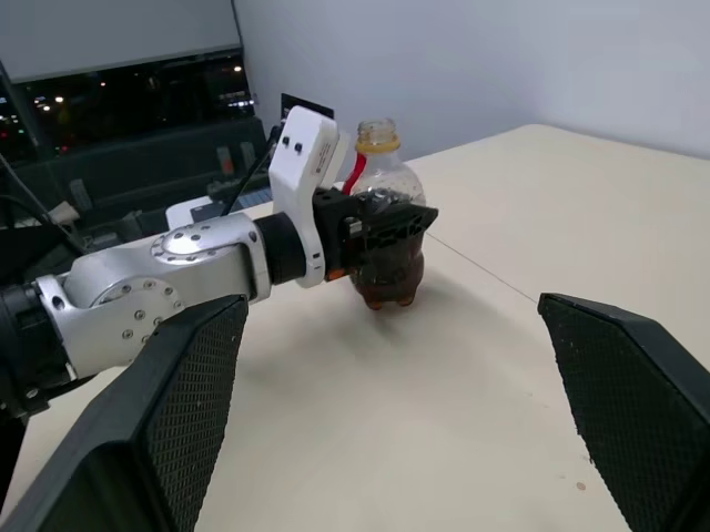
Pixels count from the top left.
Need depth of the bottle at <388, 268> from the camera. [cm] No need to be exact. 35 cm
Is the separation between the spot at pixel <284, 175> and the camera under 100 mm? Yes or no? no
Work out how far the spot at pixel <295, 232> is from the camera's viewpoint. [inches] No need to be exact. 11 in
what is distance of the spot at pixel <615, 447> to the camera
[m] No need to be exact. 0.07 m
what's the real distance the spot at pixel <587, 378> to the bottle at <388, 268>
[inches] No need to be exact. 10 in
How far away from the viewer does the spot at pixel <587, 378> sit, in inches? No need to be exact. 3 in
